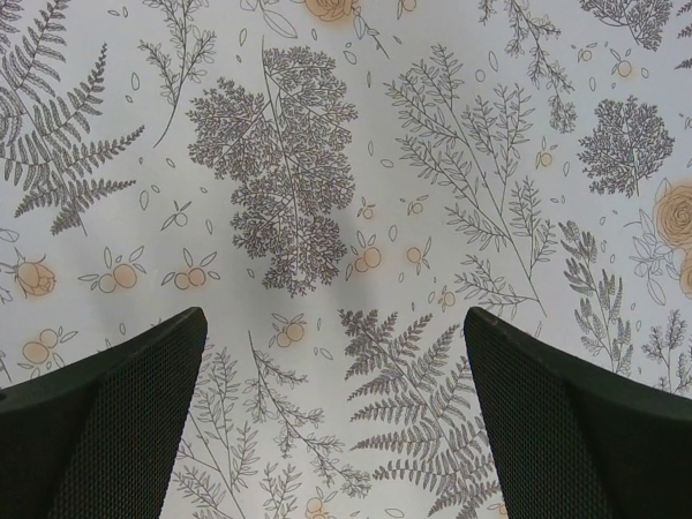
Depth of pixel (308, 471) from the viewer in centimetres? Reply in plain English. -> Maybe 26.2 cm.
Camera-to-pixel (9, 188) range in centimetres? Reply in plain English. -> 22.2 cm or so.
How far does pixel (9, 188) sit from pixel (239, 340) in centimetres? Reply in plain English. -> Best guess: 13.9 cm.
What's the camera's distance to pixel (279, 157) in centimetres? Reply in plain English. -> I'd estimate 24.2 cm.
